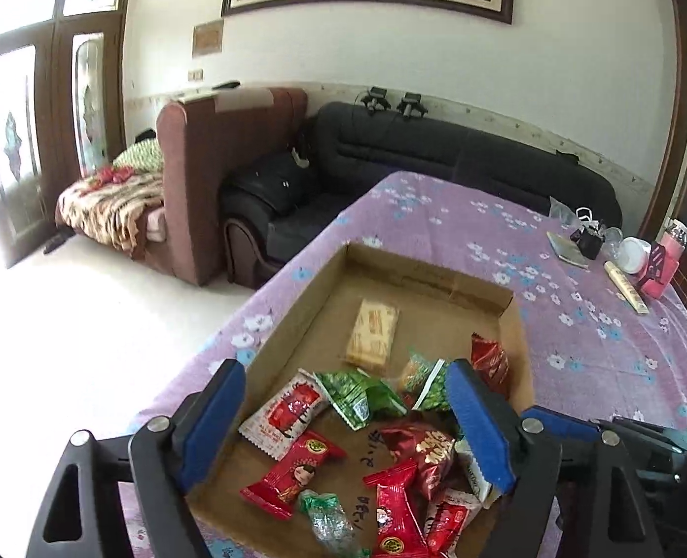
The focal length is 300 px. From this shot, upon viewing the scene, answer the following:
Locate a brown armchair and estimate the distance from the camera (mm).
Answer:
(229,156), 1213 mm

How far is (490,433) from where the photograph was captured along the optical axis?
7.2 centimetres

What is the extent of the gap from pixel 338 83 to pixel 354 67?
14.5cm

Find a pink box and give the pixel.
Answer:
(661, 270)

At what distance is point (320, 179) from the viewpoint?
4.983ft

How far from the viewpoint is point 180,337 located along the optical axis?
45.05 inches

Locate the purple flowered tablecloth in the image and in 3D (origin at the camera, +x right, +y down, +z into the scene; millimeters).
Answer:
(594, 314), at (380, 52, 342)

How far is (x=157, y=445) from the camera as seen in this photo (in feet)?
0.20

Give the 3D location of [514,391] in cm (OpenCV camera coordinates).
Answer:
(14.6, 9.5, 21.7)

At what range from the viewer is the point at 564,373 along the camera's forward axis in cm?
25.6

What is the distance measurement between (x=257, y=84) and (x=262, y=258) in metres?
1.30

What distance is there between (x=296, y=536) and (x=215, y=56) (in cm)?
249.8

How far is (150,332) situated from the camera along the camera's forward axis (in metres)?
1.13

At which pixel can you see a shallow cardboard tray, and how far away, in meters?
(293, 334), 0.247 meters

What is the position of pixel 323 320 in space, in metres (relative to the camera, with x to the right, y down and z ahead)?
(-0.019, 0.039, 0.284)

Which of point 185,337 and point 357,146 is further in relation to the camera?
point 357,146

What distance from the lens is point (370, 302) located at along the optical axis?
0.29 meters

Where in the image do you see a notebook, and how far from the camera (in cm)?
(567, 250), 49.5 cm

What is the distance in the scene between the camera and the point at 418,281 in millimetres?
332

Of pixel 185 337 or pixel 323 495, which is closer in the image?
pixel 323 495

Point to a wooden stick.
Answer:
(626,295)

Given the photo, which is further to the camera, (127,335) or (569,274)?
(127,335)

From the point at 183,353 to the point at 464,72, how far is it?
195.3cm
